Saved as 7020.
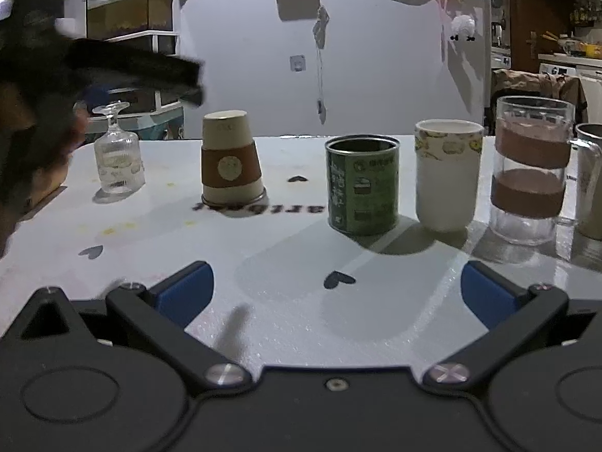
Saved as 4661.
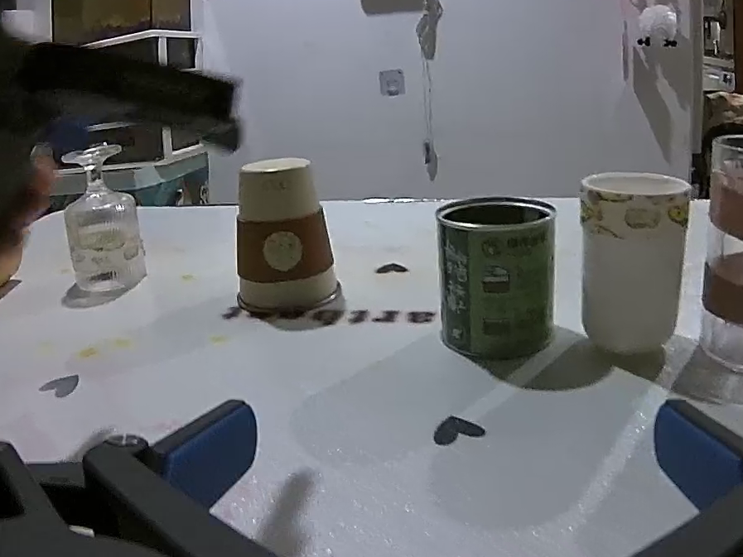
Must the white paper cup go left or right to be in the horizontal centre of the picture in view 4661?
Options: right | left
left
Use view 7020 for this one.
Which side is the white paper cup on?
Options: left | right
right
